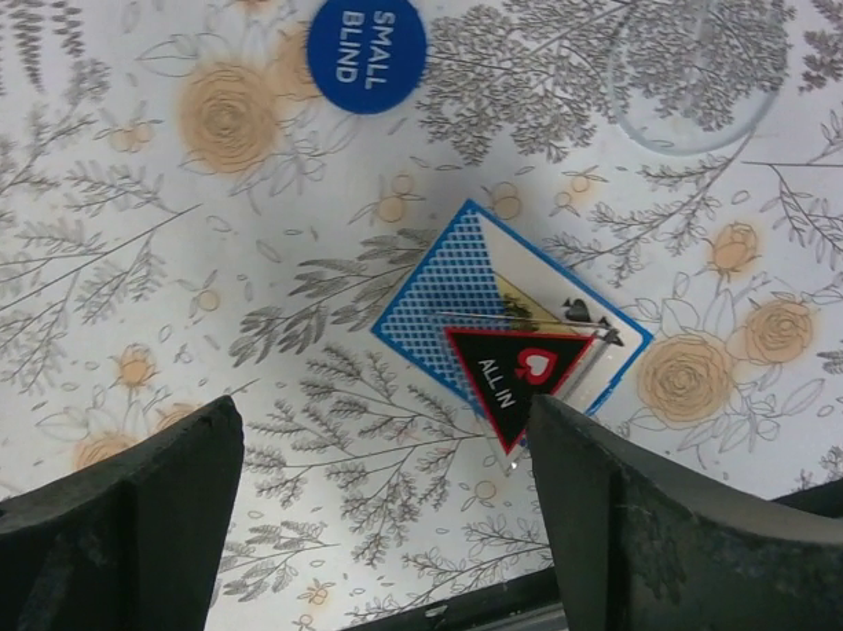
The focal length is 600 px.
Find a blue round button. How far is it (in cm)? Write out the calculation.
Location: (367, 35)
Edges: (307, 57), (425, 57)
Size in pixels = 425 - 307 = 118 px
True size ~ 4.7 cm
Depth = focal length * true size / size in pixels = 600 * 4.7 / 118 = 23.9 cm
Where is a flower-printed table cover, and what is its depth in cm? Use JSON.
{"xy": [165, 223], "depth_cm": 25.7}
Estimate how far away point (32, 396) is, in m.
0.277
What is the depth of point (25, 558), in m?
0.062
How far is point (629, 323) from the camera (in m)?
0.226
